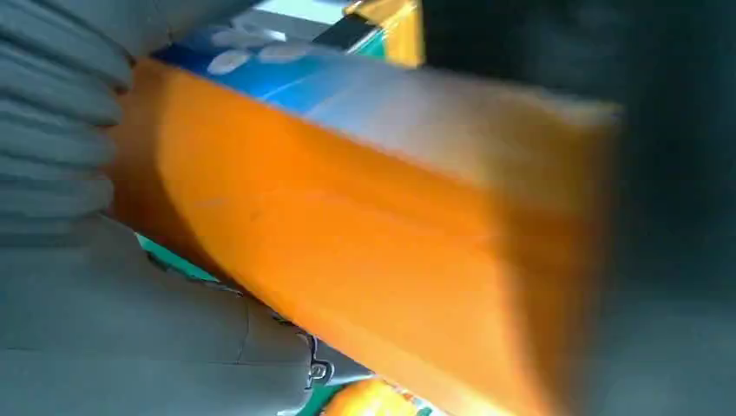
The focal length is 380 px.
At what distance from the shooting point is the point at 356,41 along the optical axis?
23.3 cm

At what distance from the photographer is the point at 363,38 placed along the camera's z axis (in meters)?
0.23

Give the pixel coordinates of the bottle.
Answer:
[347,235]
